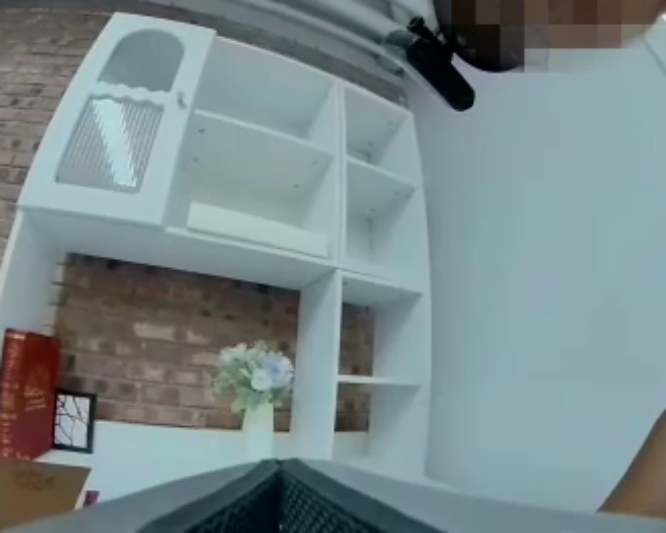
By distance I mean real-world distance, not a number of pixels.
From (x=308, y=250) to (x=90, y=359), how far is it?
2.144ft

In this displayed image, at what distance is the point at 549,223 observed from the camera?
0.935 metres

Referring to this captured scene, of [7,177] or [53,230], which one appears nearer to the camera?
[53,230]

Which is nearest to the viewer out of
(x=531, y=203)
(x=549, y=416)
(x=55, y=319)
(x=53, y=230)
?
(x=53, y=230)

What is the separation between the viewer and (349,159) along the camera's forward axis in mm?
860

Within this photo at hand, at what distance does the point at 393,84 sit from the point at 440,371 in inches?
60.89

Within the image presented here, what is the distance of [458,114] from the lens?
135.2 cm

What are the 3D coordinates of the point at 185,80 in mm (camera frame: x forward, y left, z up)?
(652, 340, 473)

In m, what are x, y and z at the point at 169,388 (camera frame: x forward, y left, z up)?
(0.716, 0.446, -0.332)

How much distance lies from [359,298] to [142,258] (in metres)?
0.631

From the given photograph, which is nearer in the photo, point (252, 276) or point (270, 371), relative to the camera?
point (270, 371)

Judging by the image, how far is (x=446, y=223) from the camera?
4.288ft

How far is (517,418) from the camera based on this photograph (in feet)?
2.787

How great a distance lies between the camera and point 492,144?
1177 mm

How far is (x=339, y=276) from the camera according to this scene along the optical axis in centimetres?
73.2

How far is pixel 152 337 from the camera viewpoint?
733 mm

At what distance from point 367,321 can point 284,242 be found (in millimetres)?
546

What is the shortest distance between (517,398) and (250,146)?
1.090 metres

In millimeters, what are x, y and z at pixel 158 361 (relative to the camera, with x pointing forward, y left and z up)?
(723, 475, -257)

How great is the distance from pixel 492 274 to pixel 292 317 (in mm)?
723

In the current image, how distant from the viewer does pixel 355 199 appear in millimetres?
1047

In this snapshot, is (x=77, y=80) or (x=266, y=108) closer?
(x=77, y=80)

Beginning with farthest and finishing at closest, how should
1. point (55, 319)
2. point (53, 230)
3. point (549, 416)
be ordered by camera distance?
1. point (549, 416)
2. point (55, 319)
3. point (53, 230)
